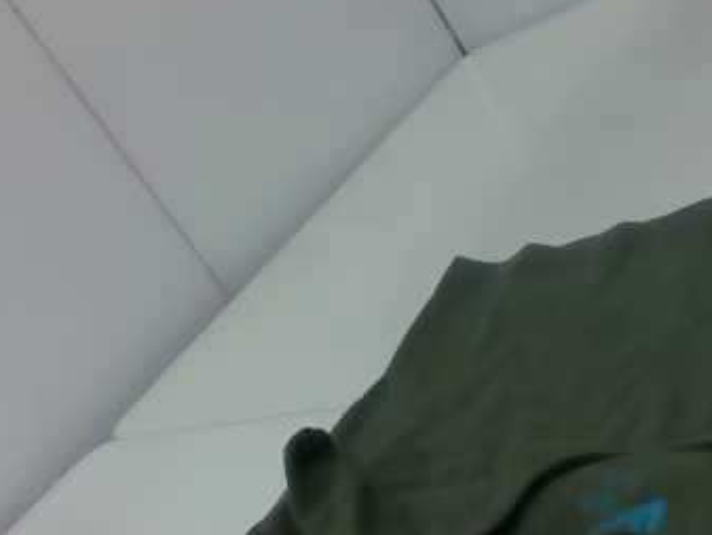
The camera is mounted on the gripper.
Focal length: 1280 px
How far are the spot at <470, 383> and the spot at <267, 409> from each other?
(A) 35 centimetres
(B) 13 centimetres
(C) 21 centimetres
C
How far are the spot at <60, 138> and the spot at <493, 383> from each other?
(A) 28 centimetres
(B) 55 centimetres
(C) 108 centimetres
B
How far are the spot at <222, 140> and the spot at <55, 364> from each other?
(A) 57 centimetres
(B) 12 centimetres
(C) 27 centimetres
C
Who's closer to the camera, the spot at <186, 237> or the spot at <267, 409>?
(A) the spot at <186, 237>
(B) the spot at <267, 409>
B
